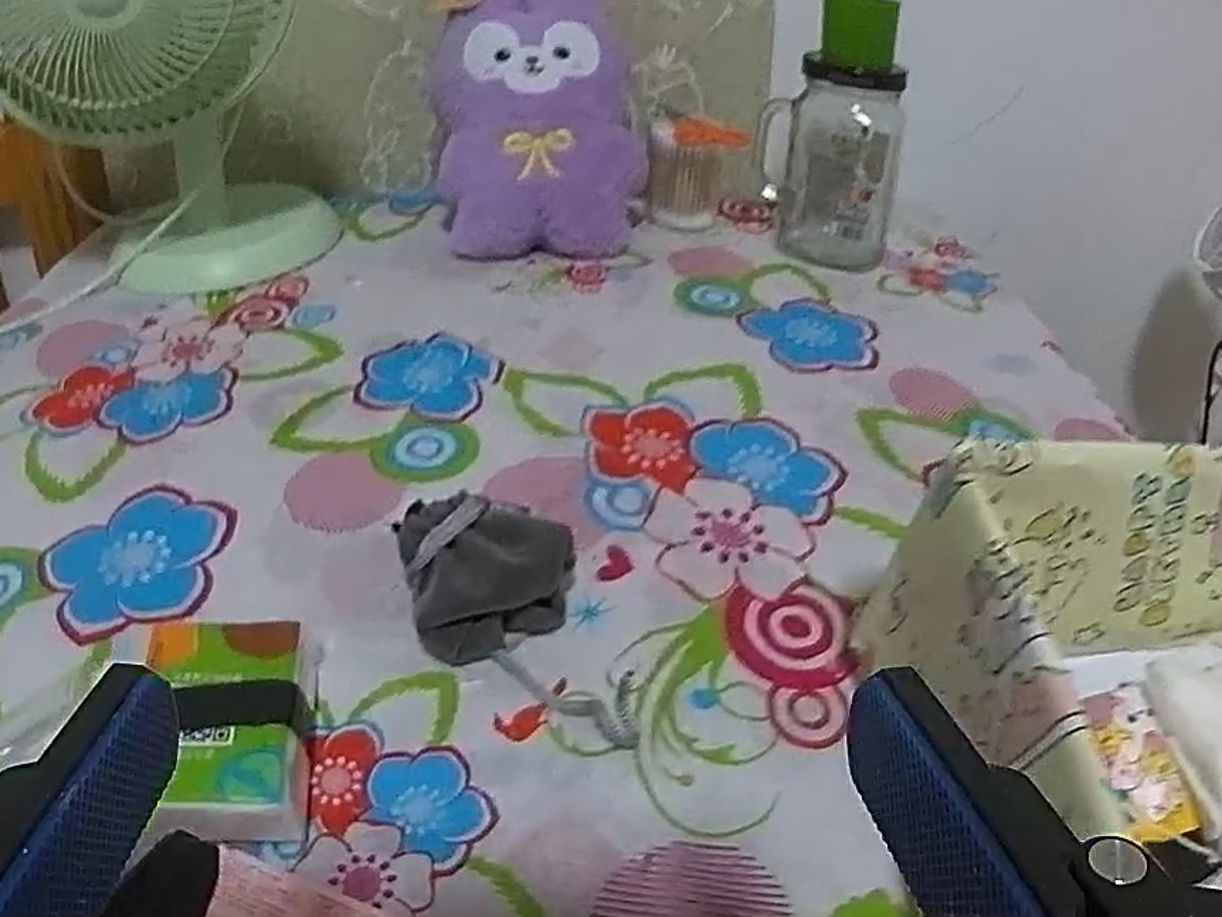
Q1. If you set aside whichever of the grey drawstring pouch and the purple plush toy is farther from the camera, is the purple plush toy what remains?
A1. no

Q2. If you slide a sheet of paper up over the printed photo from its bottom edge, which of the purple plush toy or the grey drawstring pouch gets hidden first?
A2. the grey drawstring pouch

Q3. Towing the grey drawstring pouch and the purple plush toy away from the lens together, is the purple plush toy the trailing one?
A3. no

